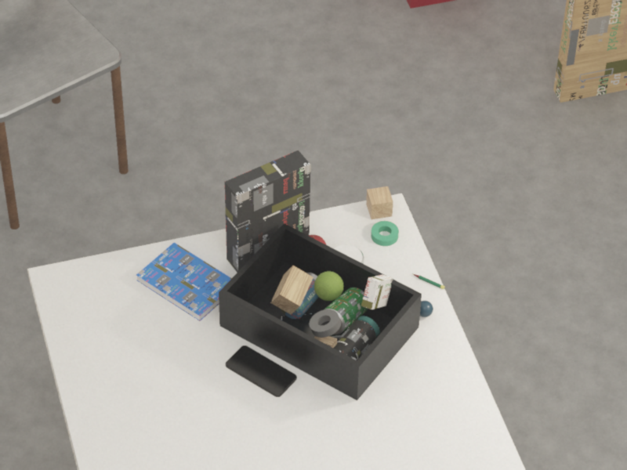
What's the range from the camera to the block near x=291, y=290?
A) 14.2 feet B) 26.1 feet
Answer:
A
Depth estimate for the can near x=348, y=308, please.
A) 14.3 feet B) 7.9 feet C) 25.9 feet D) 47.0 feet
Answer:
A
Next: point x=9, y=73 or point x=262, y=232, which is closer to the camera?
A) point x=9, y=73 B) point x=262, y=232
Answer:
B
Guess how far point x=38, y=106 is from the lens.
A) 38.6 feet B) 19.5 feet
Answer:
B
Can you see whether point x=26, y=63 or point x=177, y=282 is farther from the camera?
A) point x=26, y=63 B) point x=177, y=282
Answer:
A
